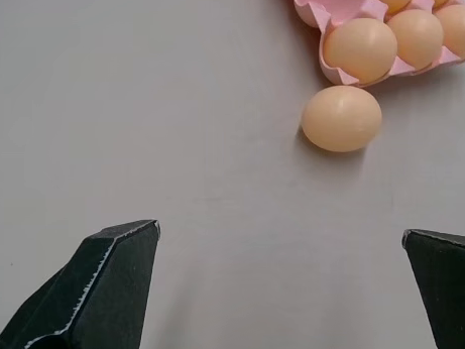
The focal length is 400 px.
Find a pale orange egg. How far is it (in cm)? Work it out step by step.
Location: (361, 46)
Endpoints: (333, 31), (392, 63)
Span in the image = √((392 - 333)² + (63 - 31)²) = 67 px
Actual span ≈ 4.0 cm
Depth = focal length × actual span / span in the image = 400 × 4.0 / 67 = 23.9 cm
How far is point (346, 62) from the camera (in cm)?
22.8
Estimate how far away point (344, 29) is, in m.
0.226
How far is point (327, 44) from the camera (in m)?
0.233
